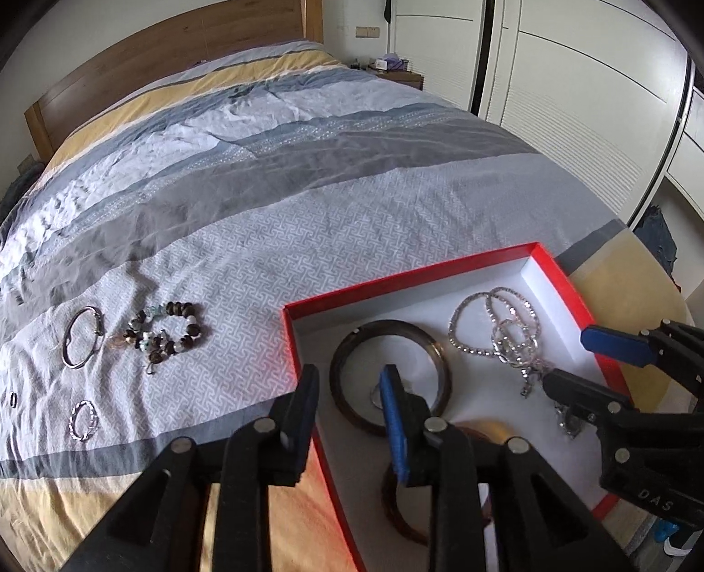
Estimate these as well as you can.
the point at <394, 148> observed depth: 0.34 metres
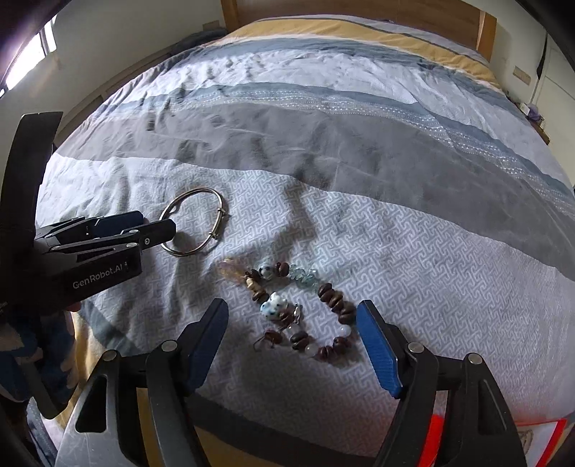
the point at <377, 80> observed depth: 0.33 metres
